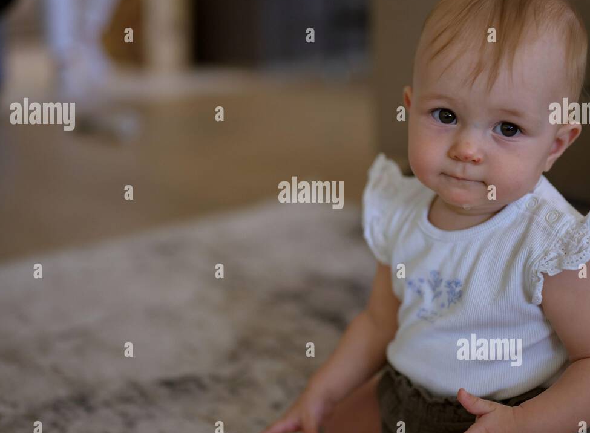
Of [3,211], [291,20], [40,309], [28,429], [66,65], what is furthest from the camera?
[291,20]

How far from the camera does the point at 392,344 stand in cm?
83

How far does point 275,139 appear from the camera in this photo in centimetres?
249

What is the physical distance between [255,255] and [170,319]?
296mm

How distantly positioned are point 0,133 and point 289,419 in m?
1.93

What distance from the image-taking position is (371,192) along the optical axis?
868 mm

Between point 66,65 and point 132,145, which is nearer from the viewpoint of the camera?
point 132,145

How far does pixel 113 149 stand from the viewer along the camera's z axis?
2.37 metres

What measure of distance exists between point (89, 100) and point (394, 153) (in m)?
1.69

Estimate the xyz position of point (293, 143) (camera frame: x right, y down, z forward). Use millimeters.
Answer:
(-3, -211, 2445)

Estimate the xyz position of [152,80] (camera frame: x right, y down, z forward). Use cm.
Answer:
(-58, -56, 349)

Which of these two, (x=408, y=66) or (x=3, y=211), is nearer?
(x=408, y=66)

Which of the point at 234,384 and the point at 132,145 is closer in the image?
the point at 234,384

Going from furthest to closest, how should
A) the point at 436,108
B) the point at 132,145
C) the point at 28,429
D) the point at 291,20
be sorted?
the point at 291,20 → the point at 132,145 → the point at 28,429 → the point at 436,108

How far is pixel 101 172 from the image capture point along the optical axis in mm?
2133

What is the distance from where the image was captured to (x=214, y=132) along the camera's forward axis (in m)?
2.58

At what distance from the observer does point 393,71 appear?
4.99ft

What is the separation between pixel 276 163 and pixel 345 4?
70.4 inches

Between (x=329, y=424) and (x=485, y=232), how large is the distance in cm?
31

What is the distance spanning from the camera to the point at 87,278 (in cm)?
141

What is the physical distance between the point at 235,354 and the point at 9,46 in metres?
3.40

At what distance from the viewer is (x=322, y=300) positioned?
1.31 m

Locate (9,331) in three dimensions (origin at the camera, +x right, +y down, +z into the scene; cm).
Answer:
(-41, 16, 122)
